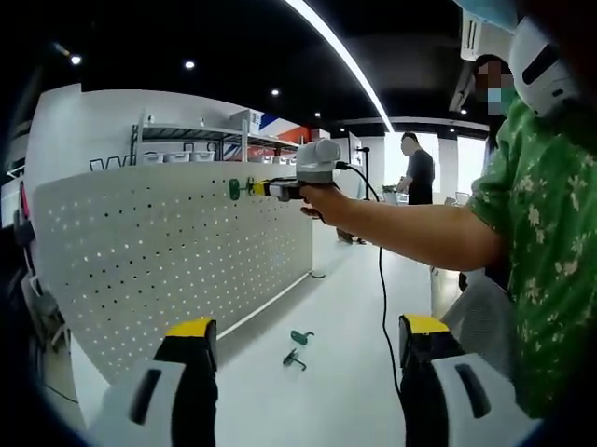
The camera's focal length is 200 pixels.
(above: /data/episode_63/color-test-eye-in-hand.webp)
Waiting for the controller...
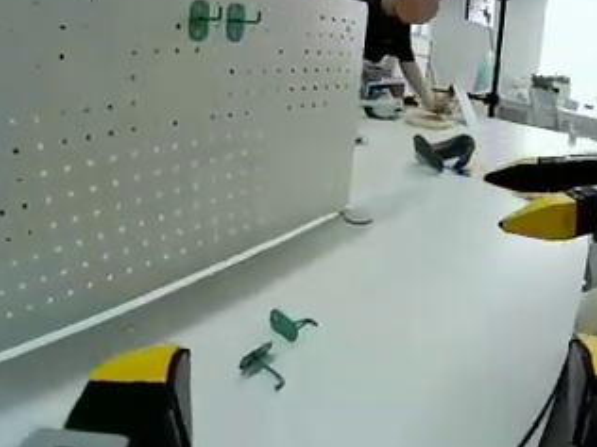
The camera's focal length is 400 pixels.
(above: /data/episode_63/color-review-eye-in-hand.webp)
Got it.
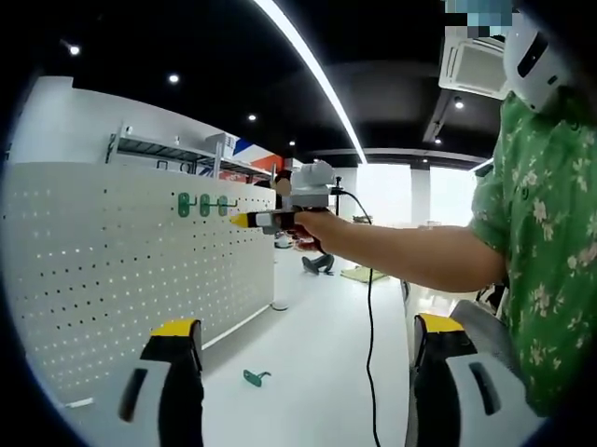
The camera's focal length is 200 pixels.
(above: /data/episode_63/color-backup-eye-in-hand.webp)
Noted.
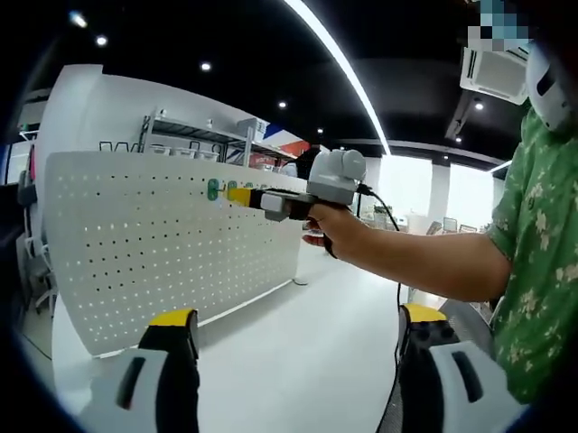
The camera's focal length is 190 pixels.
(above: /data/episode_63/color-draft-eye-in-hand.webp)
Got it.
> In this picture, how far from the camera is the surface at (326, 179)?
around 241 mm
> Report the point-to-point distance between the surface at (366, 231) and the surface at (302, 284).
around 491 mm
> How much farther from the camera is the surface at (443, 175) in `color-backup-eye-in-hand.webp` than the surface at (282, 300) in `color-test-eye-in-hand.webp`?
4209 mm
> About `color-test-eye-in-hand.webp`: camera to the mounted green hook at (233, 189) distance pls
around 374 mm
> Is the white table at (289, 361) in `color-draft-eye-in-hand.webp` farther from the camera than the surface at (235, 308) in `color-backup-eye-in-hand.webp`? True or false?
false
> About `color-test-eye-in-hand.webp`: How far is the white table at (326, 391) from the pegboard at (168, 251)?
around 354 mm
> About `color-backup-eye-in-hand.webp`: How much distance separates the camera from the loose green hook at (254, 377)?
around 264 mm
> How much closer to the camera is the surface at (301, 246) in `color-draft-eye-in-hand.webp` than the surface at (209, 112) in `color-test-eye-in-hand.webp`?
1312 mm
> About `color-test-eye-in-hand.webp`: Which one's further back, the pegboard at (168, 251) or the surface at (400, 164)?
the surface at (400, 164)
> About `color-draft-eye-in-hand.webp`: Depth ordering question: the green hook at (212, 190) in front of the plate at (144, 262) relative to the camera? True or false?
false
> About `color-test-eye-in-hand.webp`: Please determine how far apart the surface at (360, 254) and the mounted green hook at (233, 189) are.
around 658 mm
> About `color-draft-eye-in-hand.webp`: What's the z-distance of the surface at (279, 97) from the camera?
around 3197 mm
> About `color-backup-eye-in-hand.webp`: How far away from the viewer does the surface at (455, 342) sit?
around 59 mm
